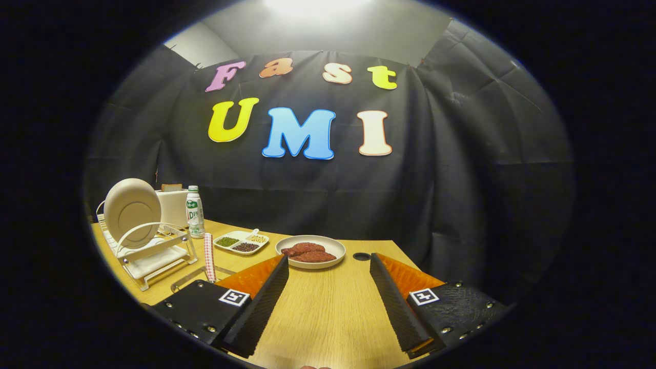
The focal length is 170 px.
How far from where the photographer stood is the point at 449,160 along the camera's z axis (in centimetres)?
63.6

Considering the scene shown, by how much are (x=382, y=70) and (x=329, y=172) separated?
868 millimetres

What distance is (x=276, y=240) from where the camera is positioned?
1.760ft

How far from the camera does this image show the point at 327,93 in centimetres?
75.9

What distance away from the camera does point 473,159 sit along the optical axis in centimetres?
51.3

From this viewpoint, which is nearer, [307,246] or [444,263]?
[307,246]

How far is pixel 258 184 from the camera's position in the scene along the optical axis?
74.2 cm

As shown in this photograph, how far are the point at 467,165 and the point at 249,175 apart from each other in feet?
3.300

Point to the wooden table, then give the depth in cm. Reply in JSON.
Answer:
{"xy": [328, 312], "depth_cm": 20.7}

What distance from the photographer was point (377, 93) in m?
0.777

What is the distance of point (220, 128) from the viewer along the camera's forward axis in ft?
2.329

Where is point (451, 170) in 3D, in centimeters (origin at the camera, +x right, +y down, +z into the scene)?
(55.1, -11.0, 62.5)

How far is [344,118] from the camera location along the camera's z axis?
0.766 meters

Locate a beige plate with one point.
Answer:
(132, 212)

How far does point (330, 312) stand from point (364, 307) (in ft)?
0.197

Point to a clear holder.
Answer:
(197, 277)

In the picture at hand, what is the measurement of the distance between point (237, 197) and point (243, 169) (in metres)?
0.159

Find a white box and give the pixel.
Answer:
(172, 206)

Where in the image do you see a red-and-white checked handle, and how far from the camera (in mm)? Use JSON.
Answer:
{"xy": [209, 256], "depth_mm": 168}

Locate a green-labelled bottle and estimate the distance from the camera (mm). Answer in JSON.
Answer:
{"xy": [194, 211], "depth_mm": 393}

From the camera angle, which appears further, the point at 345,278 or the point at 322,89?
the point at 322,89

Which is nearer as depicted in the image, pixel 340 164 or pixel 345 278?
pixel 345 278

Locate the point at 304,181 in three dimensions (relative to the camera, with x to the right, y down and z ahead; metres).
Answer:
(-0.126, -0.053, 0.759)
